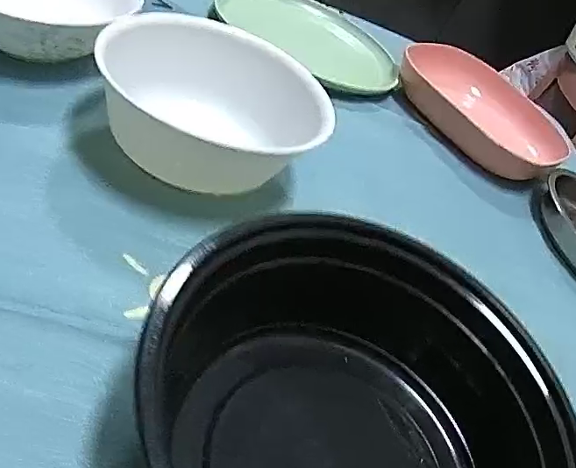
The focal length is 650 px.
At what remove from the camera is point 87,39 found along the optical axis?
1.034 feet

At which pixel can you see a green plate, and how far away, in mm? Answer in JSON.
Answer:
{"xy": [303, 37], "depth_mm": 480}

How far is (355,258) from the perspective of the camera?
233 mm

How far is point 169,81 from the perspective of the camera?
0.329 metres

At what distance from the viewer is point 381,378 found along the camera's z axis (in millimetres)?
237

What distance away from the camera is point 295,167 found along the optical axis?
1.145 ft

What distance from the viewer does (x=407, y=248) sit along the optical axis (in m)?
0.236

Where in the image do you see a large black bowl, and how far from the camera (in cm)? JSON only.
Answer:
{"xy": [352, 443], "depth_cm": 21.3}

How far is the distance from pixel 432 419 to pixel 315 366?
0.050 m

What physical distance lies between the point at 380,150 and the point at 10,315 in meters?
0.258

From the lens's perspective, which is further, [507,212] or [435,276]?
[507,212]

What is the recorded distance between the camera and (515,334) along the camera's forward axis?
22.8 centimetres

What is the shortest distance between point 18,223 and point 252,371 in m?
0.110

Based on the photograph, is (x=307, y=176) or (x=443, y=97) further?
(x=443, y=97)

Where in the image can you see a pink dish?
(482, 110)

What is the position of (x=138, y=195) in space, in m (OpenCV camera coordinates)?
(-0.064, -0.018, 0.284)

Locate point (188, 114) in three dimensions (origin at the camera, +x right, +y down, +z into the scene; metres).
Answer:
(-0.049, -0.063, 0.334)

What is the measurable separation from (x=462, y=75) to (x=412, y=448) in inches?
15.25

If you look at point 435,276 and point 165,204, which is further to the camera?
point 165,204

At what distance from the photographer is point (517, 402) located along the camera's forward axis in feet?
0.721
